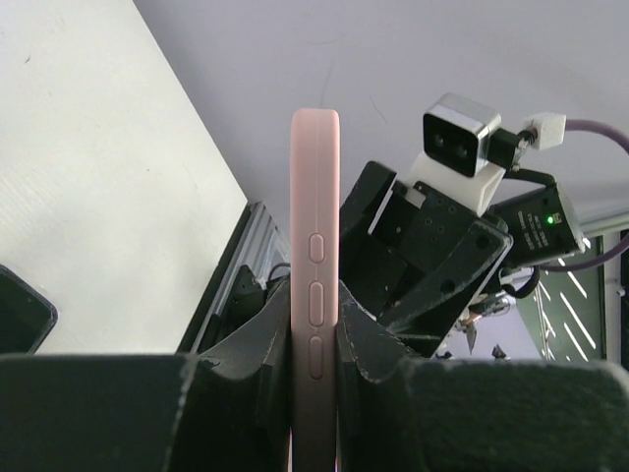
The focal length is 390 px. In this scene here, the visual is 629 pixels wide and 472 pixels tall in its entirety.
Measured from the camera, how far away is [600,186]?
75.5 centimetres

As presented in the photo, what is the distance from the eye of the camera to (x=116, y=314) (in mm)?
414

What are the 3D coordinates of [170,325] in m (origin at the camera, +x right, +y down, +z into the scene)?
(-0.187, 0.106, 0.488)

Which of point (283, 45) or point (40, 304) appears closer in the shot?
point (40, 304)

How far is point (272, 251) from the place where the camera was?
830mm

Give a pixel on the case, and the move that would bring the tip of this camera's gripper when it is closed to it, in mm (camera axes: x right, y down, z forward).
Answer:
(314, 246), offset (1, -16, -47)

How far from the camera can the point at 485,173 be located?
25.9 centimetres

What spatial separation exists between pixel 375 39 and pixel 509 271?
49.3cm

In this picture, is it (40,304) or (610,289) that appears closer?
(40,304)

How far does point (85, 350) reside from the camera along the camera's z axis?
1.208ft

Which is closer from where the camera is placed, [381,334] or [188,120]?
[381,334]

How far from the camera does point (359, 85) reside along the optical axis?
0.696 meters

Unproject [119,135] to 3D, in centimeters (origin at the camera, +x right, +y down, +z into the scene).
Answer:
(-25.6, -13.8, 49.3)

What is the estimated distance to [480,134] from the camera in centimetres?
23.2

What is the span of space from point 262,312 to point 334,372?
2.6cm

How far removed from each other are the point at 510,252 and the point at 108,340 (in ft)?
1.285

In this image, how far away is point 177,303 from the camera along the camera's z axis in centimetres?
51.2

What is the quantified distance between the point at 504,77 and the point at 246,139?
0.487 meters
